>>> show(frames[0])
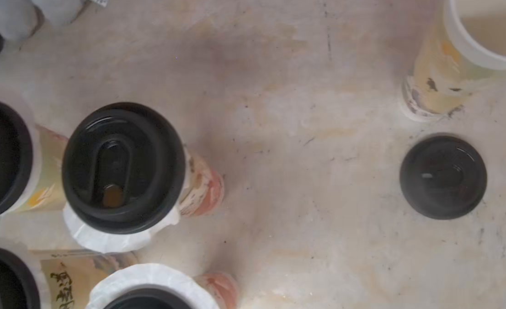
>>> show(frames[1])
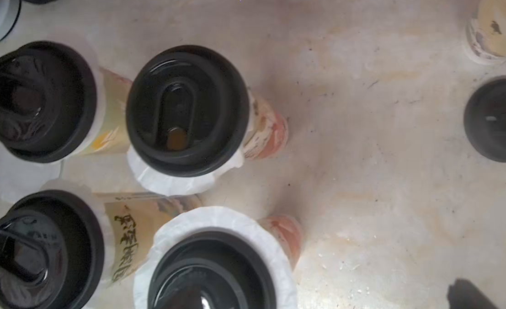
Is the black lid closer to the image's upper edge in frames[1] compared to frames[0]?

Yes

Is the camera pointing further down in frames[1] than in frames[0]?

Yes

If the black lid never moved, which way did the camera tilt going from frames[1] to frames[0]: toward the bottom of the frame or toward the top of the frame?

Toward the top of the frame

